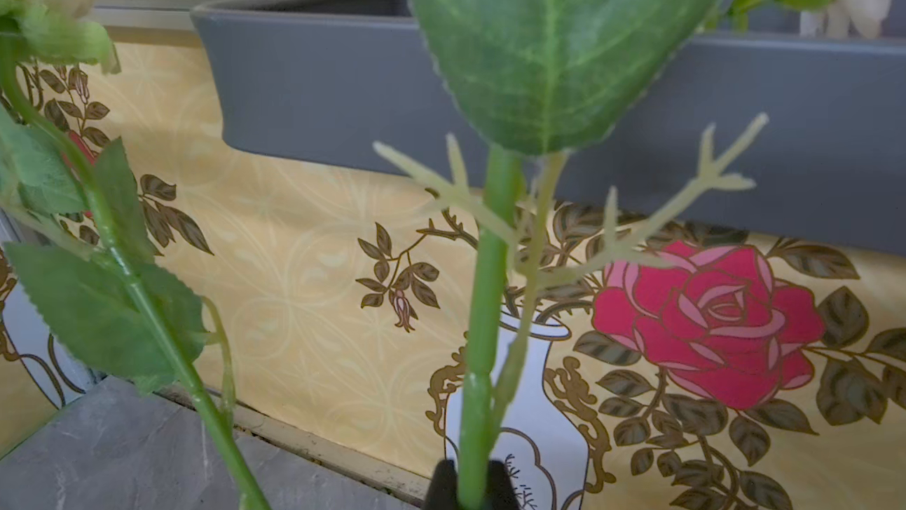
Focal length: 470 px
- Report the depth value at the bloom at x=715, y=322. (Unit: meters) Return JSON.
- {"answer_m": 0.284}
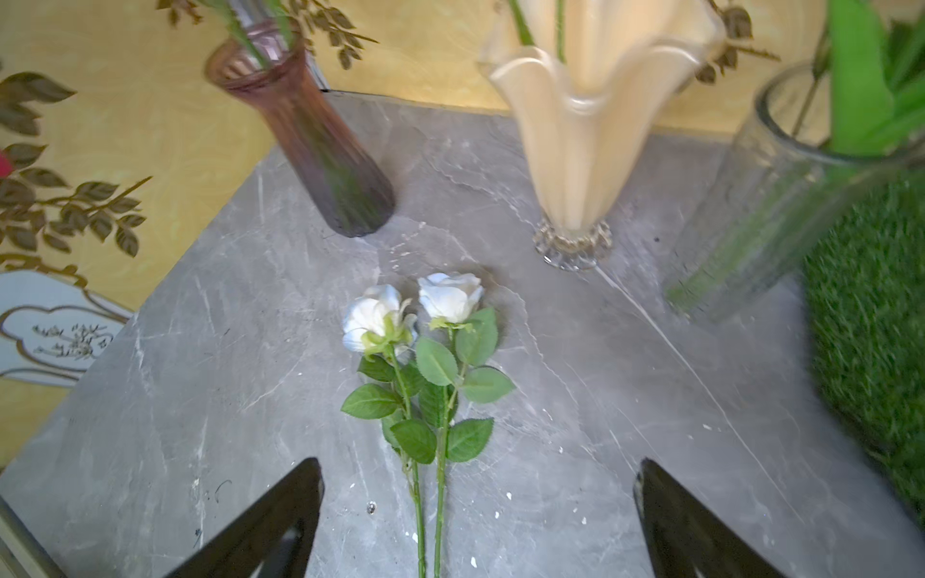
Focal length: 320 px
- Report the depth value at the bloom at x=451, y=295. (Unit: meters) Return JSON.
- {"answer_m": 0.324}
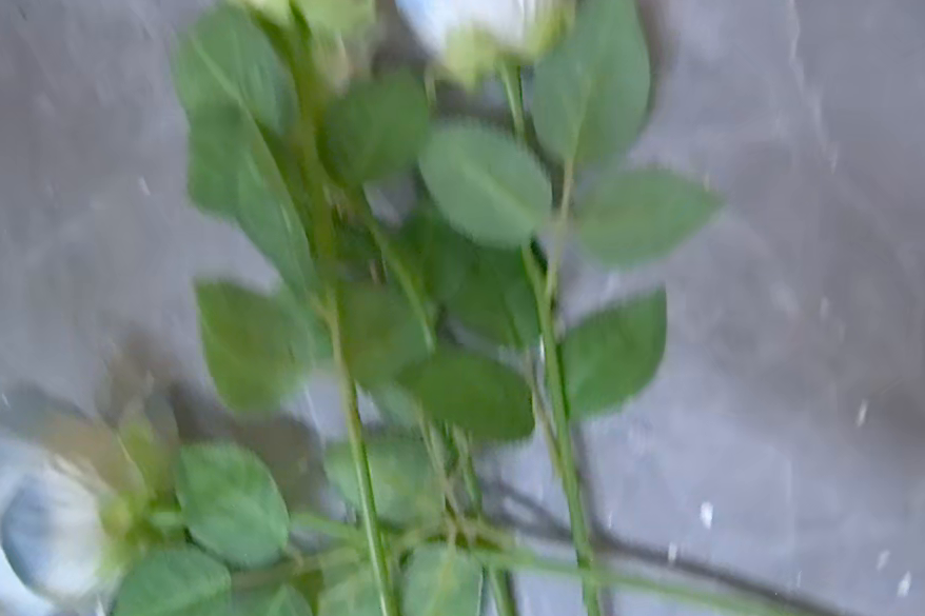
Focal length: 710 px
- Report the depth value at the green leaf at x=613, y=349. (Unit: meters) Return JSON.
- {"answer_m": 0.254}
